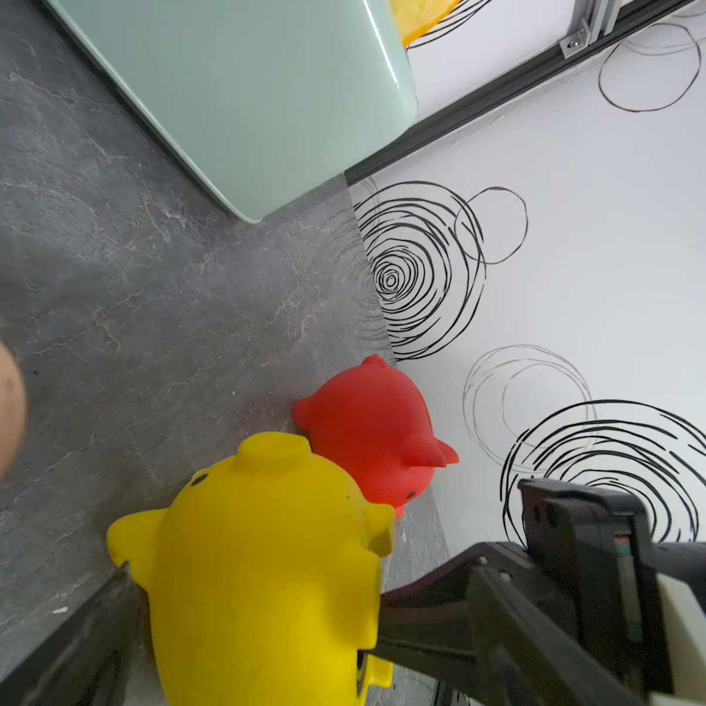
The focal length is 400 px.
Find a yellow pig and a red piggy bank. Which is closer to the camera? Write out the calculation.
Yellow pig: at (256, 562), depth ≈ 13.4 cm
Red piggy bank: at (366, 420), depth ≈ 30.2 cm
Depths: 13.4 < 30.2
Closer: yellow pig
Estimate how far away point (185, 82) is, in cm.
23.0
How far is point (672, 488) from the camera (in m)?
0.58
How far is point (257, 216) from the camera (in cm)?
32.4
